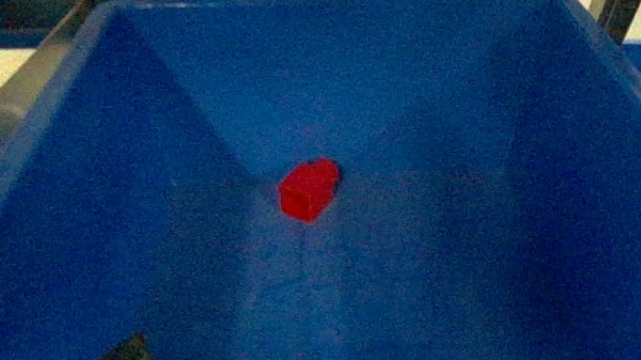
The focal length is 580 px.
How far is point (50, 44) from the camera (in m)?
0.70
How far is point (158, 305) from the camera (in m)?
0.44
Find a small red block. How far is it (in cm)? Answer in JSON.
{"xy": [306, 191], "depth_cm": 49.4}
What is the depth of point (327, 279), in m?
0.46
